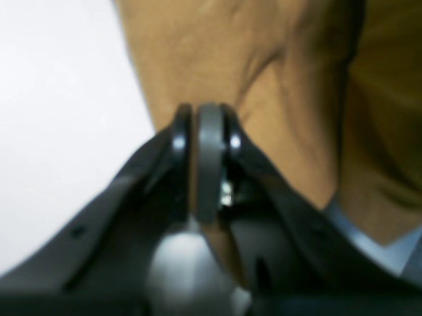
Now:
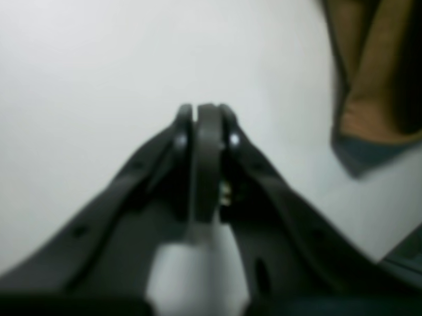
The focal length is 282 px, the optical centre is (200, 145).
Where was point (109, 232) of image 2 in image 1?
on the gripper
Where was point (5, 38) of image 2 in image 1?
out of view
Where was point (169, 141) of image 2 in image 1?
on the gripper
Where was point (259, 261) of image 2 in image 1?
on the gripper
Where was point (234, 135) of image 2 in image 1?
on the gripper
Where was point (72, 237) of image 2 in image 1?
on the gripper
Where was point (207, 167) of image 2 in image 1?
moved
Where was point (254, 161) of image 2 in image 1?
on the gripper
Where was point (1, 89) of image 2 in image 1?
out of view
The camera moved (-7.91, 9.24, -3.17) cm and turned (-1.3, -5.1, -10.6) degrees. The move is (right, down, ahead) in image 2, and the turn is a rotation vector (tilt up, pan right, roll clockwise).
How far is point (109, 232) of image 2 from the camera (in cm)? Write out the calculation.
In image 1: it moves with the camera, so can't triangulate
Depth by eye ≈ 6.4 cm
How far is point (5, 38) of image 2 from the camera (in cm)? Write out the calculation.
In image 1: out of view, so can't triangulate
Depth by eye ≈ 9.6 cm
